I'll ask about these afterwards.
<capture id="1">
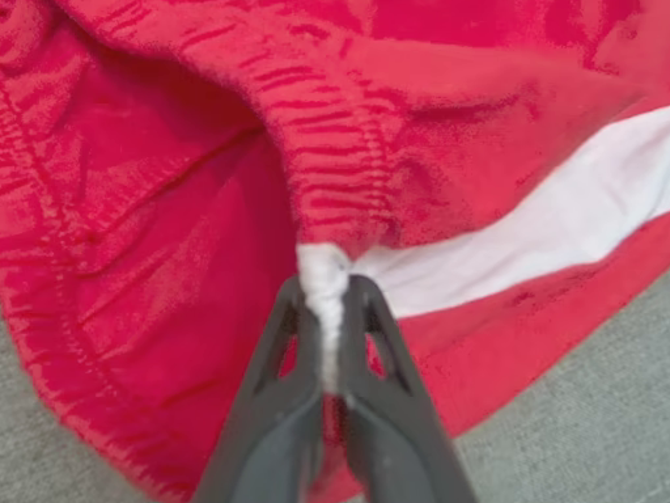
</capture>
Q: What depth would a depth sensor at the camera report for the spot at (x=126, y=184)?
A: about 14.1 centimeters
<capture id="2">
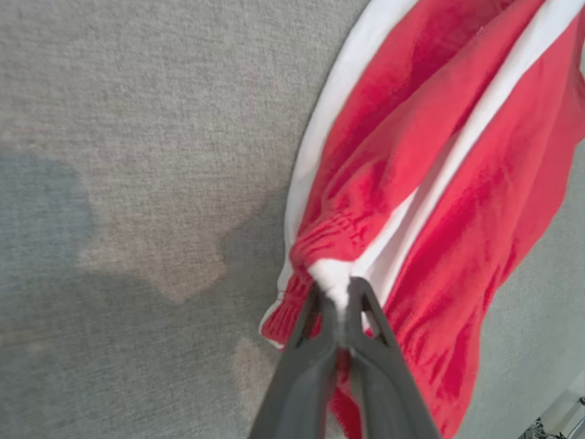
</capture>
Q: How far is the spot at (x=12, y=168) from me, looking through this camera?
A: about 11.9 centimeters
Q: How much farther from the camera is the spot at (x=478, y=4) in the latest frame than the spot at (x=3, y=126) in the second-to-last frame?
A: 8.6 centimeters
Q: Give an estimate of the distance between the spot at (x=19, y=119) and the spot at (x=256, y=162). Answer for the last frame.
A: about 7.3 centimeters
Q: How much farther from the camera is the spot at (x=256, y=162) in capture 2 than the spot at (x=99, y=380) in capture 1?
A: 2.3 centimeters
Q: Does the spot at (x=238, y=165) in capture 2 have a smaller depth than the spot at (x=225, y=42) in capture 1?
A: no
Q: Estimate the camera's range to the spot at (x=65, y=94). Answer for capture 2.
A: about 12.5 centimeters
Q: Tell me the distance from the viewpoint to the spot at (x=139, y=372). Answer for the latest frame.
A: about 13.5 centimeters
